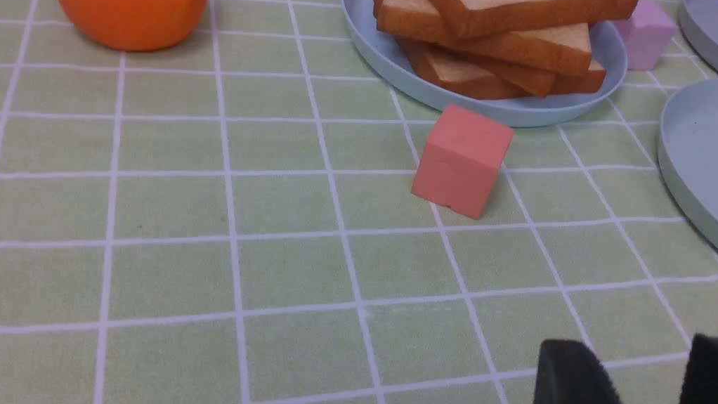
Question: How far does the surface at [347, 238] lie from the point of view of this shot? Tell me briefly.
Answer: The camera sees the surface at [347, 238] at a depth of 278 mm.

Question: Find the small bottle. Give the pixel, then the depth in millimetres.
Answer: I'd need a view that shows the small bottle, and this one doesn't.

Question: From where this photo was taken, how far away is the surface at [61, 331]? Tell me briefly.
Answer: Looking through the camera, the surface at [61, 331] is about 226 mm away.

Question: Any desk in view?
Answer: Yes

